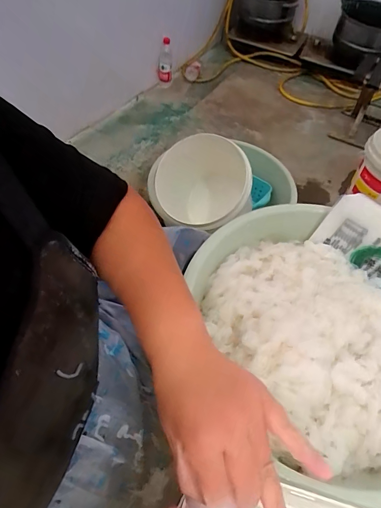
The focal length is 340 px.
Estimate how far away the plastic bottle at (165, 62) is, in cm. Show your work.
Edges: (165, 36), (164, 83)
Real size ≈ 23.6 cm
Apparent size = sqrt((165 - 164)^2 + (83 - 36)^2) = 47 px
Depth = focal length * real size / apparent size = 340 * 23.6 / 47 = 170.7 cm
